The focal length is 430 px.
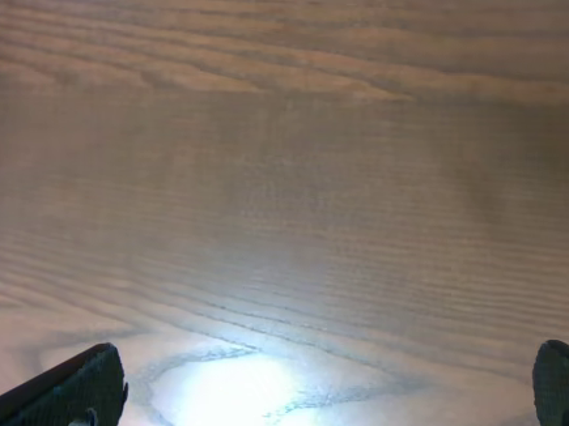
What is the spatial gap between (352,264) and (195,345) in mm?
123

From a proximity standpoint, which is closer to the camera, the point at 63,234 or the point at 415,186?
the point at 415,186

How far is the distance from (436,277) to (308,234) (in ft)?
0.29

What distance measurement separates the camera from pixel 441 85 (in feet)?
0.89

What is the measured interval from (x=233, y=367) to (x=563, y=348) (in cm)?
23.9

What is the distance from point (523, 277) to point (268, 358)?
16.9 centimetres

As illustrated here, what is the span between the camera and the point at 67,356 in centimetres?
32.7

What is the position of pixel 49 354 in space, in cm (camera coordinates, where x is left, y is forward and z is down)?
(17.6, 33.2, 10.7)

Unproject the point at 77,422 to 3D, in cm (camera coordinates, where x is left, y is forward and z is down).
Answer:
(3.9, 8.4, 4.0)

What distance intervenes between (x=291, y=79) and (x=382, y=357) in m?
0.20

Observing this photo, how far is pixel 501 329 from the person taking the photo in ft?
0.79

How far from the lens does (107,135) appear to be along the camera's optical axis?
34.1 centimetres

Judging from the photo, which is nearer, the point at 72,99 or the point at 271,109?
the point at 271,109

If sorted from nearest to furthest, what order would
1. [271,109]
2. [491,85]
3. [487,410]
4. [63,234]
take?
[487,410] < [491,85] < [271,109] < [63,234]

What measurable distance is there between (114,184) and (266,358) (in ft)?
0.57

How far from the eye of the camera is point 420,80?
27.4 cm

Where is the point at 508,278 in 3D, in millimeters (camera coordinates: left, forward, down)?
(-135, 244, 40)

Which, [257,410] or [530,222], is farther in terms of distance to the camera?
[257,410]

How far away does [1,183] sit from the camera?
0.36 m

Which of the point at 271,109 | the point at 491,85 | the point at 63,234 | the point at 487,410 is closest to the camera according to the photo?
the point at 487,410

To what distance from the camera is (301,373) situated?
0.899ft

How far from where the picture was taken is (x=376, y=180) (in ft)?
0.90

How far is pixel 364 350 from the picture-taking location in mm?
264
